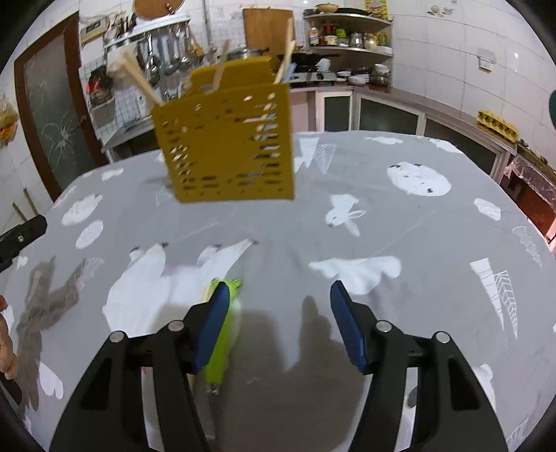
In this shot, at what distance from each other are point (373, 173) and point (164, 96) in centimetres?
145.4

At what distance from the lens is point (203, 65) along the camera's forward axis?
1.10 m

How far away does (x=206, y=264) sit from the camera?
0.604ft

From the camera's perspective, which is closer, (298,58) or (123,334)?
(123,334)

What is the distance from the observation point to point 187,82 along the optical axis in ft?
3.63

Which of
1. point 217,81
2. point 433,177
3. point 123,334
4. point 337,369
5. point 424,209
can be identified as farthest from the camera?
point 433,177

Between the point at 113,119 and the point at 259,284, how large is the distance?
1.62 meters

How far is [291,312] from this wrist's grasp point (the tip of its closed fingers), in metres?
0.03

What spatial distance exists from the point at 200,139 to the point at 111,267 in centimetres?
17.7

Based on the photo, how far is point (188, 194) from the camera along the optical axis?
252 mm

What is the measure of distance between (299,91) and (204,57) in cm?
73.8

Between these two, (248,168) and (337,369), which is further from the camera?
(248,168)

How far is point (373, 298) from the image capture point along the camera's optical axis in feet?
0.48

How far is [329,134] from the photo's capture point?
376 mm

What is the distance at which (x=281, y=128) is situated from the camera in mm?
194

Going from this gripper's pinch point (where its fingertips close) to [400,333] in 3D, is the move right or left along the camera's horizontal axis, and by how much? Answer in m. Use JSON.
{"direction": "right", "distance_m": 0.047}

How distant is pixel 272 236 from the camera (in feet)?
0.67

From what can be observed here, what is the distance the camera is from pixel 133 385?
4.7cm

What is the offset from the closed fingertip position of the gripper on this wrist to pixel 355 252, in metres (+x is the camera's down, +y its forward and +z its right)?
(-0.015, 0.053, 0.067)

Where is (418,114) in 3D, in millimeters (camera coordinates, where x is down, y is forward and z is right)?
(-625, 868, 771)

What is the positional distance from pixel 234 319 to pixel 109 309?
13.3 cm

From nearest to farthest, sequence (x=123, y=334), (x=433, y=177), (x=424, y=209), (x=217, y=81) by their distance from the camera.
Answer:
(x=123, y=334) → (x=217, y=81) → (x=424, y=209) → (x=433, y=177)

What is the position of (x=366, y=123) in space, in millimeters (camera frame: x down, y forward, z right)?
(-727, 1274, 607)

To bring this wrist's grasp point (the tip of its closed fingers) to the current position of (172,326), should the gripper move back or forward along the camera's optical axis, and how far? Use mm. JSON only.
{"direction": "back", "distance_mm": 57}

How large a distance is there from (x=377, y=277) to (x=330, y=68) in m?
2.03

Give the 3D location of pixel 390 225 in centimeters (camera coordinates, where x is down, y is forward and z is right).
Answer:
(-0.2, 20.0, 11.5)

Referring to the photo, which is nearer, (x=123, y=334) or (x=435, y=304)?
(x=123, y=334)
